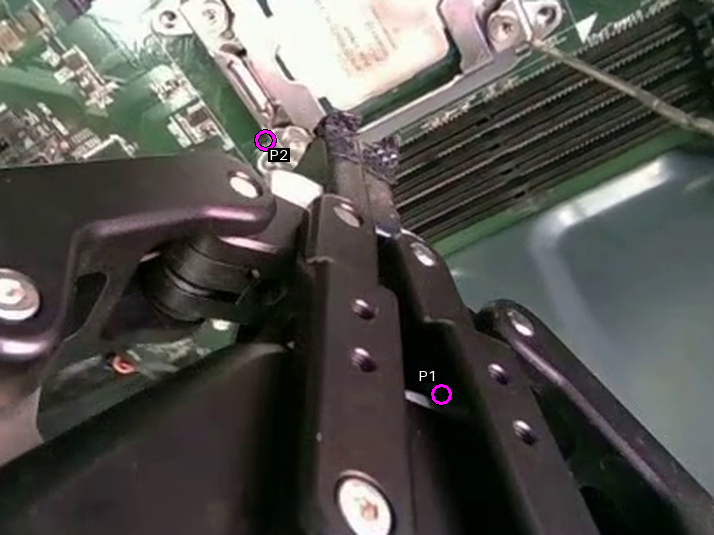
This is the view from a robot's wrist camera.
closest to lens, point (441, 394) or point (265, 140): Point (441, 394)
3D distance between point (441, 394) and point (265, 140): 14.1 cm
